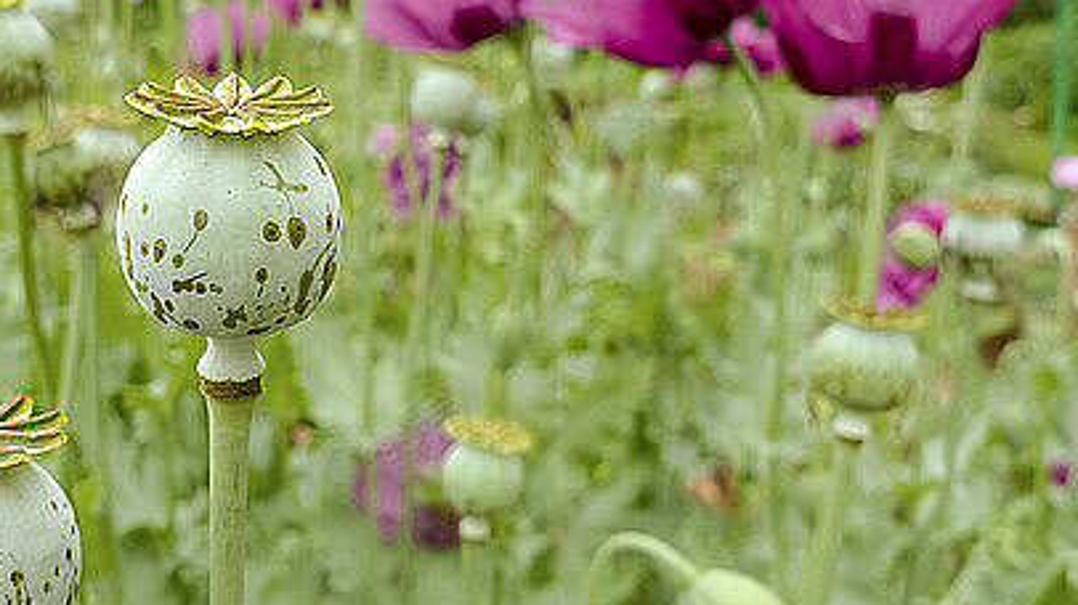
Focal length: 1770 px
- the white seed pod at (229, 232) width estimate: 3.8 cm
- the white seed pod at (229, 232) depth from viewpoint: 30.1 cm
